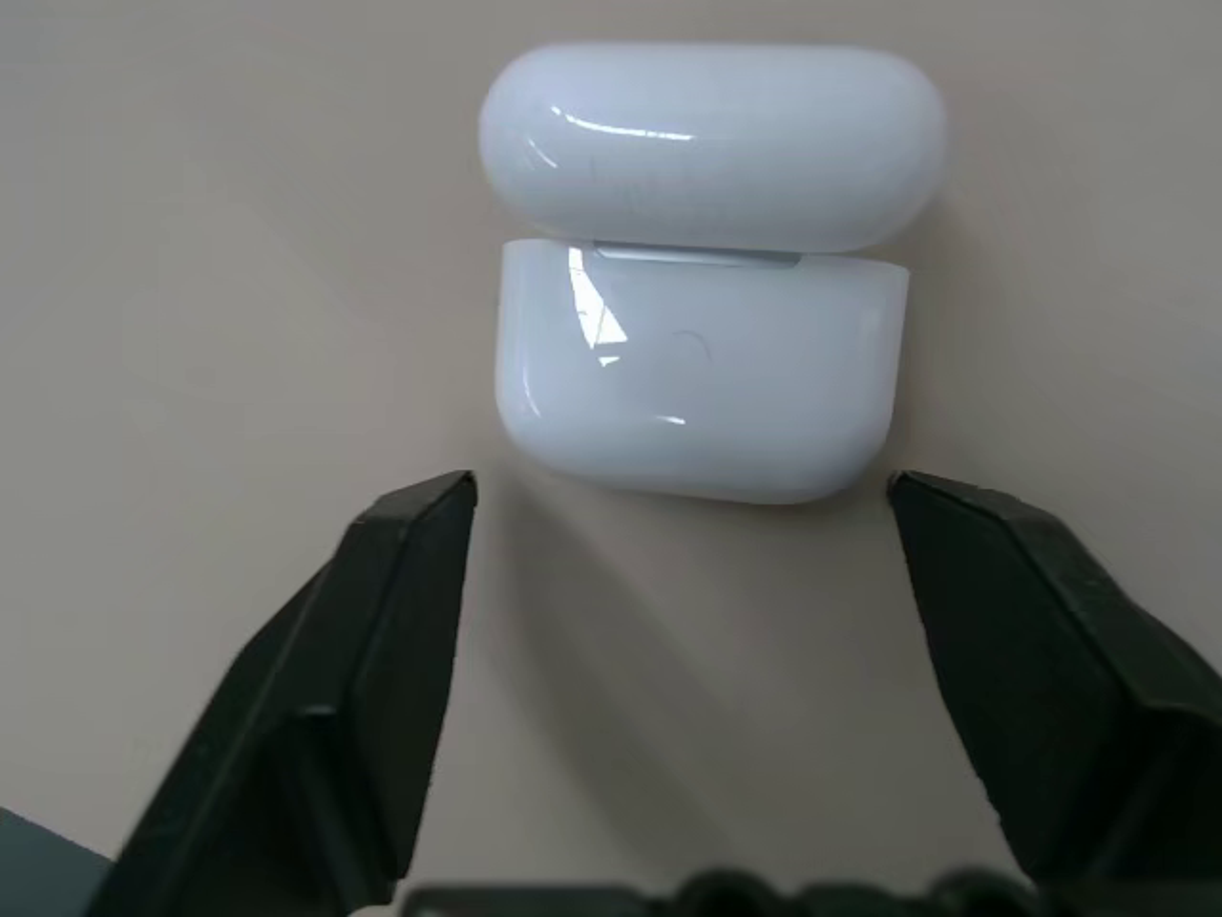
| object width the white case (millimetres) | 47 |
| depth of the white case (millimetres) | 86 |
